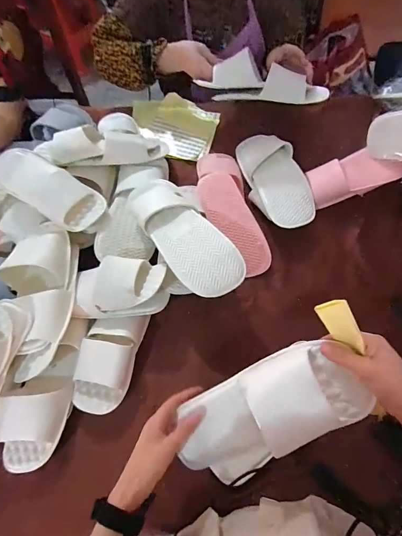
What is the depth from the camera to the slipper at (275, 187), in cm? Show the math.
Edges: (259, 134), (292, 229)
Real span across the view ≈ 22.6 cm
Span in the image = sqrt((292 - 259)^2 + (229 - 134)^2) = 101 px
Focal length ≈ 330 px
Distance from the camera = focal length * real span / span in the image = 330 * 22.6 / 101 = 73.8 cm
